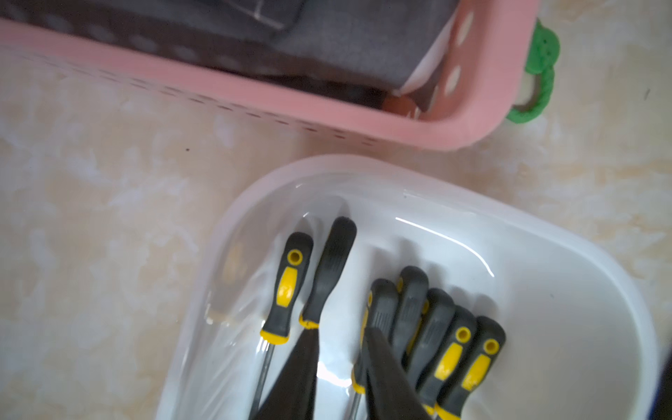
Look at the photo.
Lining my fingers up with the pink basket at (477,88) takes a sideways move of 3.5 centimeters to the right.
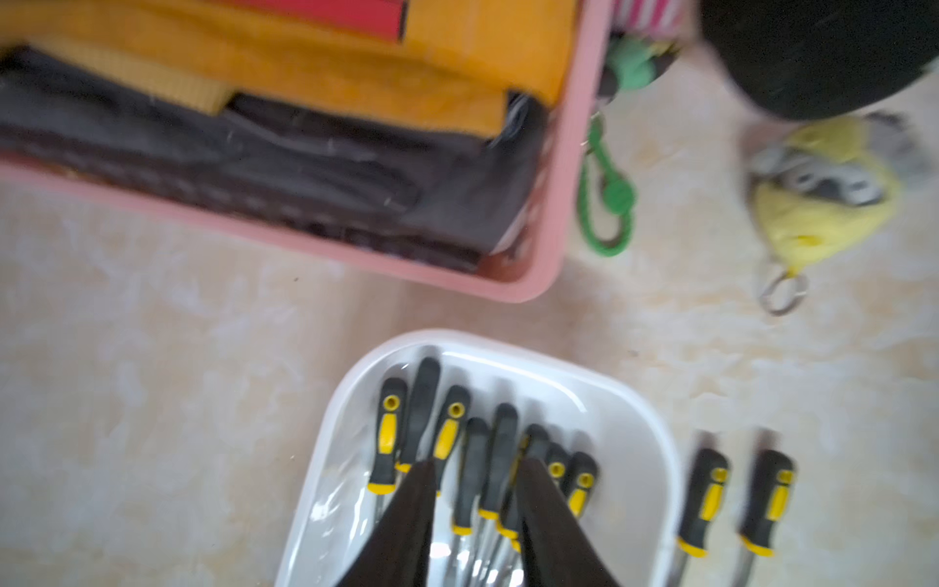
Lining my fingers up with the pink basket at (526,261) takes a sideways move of 2.2 centimeters to the right.
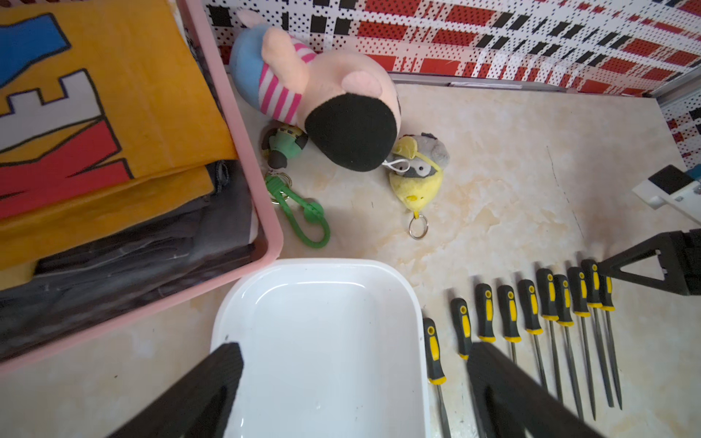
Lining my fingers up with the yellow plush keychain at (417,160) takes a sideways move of 7.0 centimeters to the right.
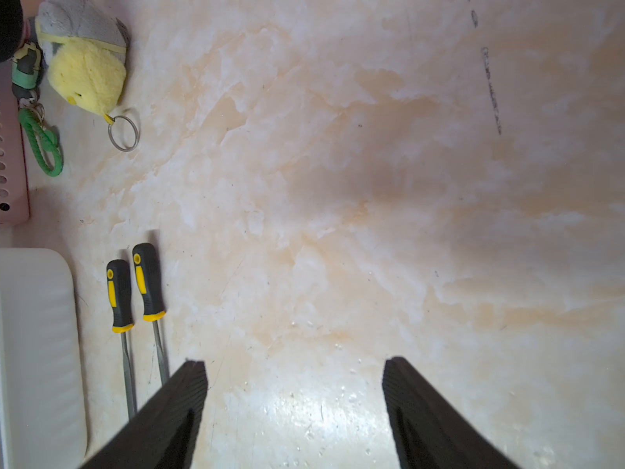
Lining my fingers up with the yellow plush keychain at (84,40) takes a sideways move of 16.2 centimeters to the left.
